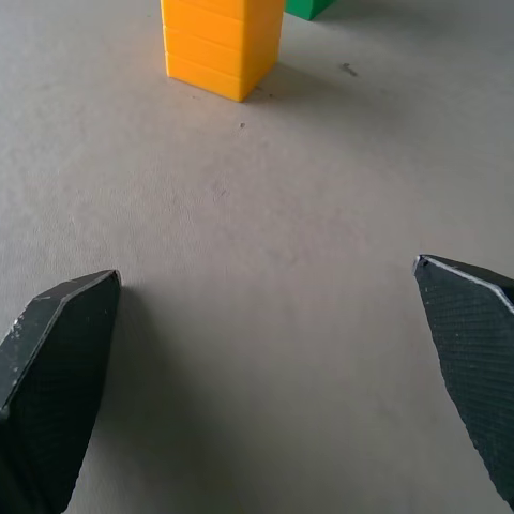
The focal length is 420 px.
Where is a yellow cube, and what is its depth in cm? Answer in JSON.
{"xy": [221, 44], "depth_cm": 13.5}
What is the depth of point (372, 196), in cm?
12.7
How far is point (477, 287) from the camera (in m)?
0.078
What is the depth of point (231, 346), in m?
0.098
